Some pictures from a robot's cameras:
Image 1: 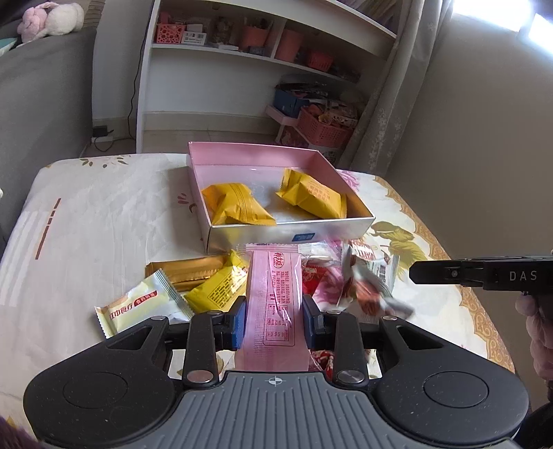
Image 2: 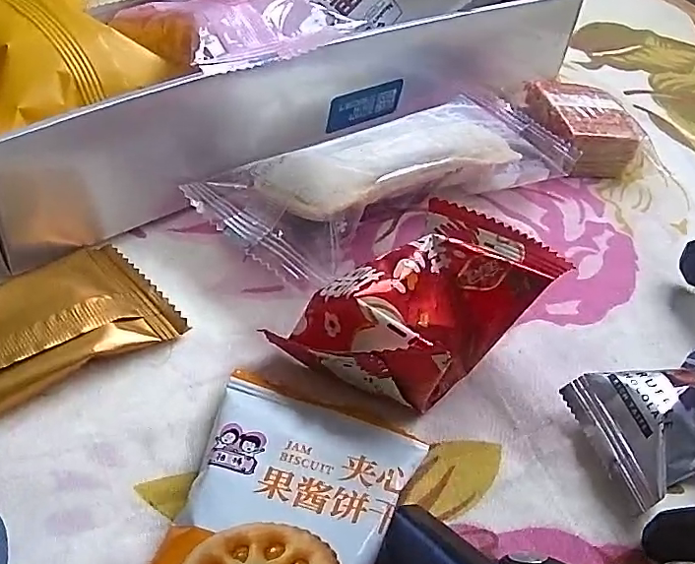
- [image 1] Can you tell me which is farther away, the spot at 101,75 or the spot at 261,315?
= spot at 101,75
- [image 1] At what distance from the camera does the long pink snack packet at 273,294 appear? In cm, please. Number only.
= 14.1
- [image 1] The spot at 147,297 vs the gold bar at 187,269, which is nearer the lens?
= spot at 147,297
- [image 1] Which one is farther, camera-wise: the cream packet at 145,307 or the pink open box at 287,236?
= pink open box
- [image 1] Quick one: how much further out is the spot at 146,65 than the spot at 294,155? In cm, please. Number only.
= 8.0
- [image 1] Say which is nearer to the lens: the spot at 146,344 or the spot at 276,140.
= spot at 146,344
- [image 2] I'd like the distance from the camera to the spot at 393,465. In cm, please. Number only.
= 15.9
